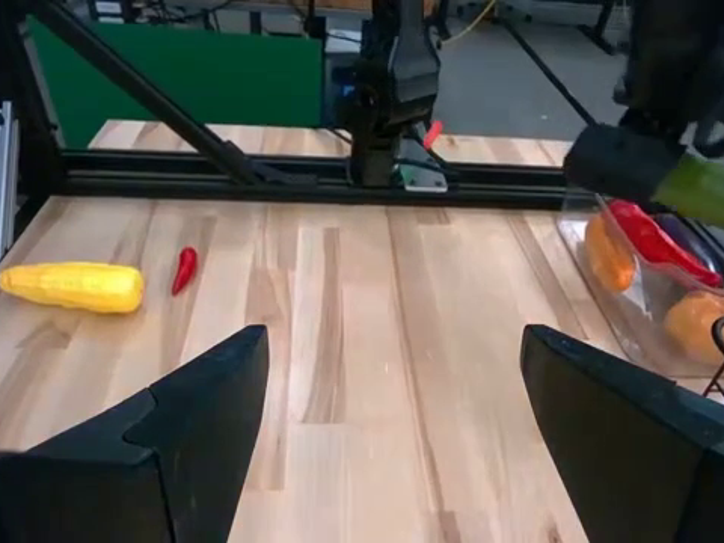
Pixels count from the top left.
| camera depth of the spot at pixel (305, 414) (centimeters) | 36.1 |
| the spot at pixel (290, 350) distance from viewpoint (centimeters) | 40.4 |
| the spot at pixel (575, 130) depth (from camera) (centimeters) | 273.8 |
| estimated depth of the spot at pixel (635, 466) (centimeters) | 7.3 |
| farther from lens, the spot at pixel (652, 264) or the spot at pixel (620, 195) | spot at pixel (652, 264) |
| the spot at pixel (616, 225) depth value (centimeters) | 46.5 |
